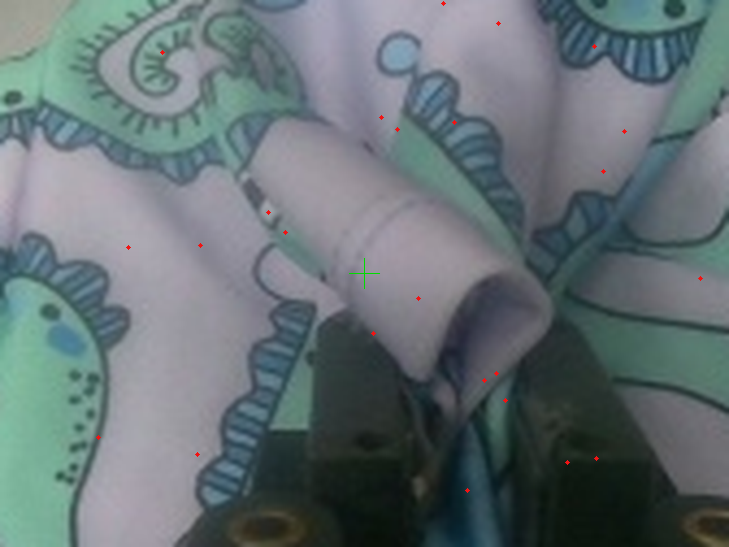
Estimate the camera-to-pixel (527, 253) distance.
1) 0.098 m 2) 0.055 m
1) 0.098 m
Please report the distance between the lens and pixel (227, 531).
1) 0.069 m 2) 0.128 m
1) 0.069 m
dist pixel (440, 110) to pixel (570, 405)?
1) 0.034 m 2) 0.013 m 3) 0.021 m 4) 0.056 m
1) 0.034 m
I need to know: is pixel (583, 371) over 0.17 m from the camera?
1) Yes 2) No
2) No
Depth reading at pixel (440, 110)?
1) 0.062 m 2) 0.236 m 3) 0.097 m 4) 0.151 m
3) 0.097 m
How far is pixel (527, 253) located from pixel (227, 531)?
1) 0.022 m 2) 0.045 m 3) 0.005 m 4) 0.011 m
2) 0.045 m
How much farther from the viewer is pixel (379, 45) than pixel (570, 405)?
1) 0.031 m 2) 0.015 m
1) 0.031 m
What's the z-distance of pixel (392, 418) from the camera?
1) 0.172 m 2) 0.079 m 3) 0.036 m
2) 0.079 m
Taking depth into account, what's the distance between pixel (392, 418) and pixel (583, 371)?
0.019 m
